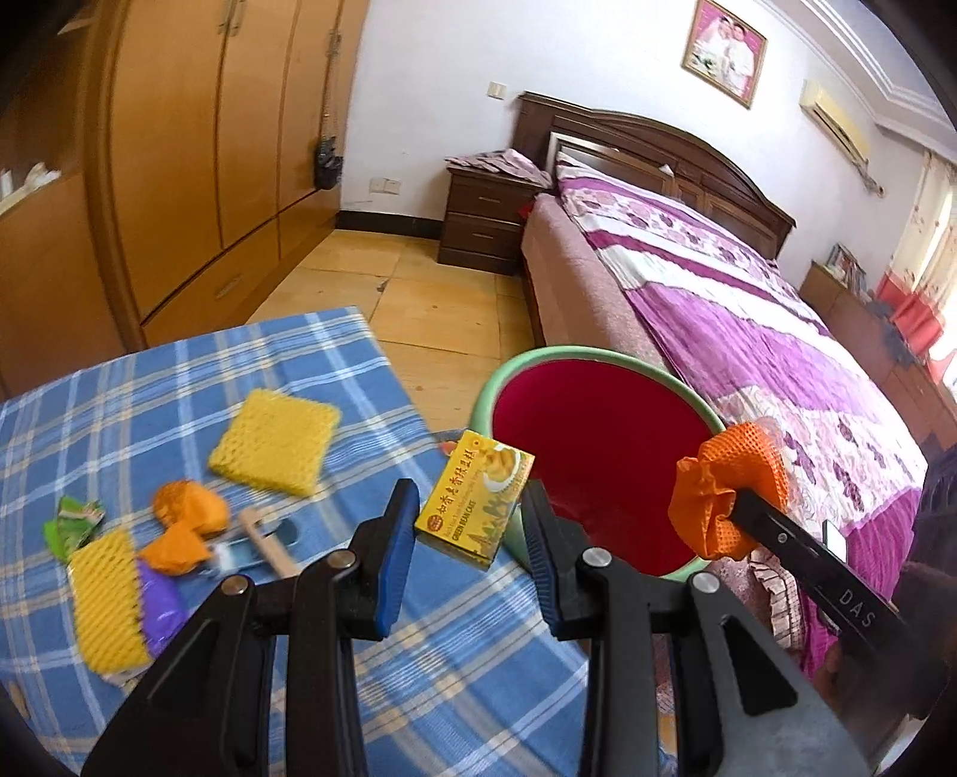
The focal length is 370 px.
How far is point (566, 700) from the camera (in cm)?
15.4
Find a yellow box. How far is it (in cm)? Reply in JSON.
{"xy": [466, 513], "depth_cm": 10.5}
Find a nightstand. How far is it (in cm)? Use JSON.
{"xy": [483, 228], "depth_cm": 167.0}
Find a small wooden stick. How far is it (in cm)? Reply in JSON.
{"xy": [270, 548], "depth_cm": 17.3}
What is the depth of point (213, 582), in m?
0.161
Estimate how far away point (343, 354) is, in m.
0.337
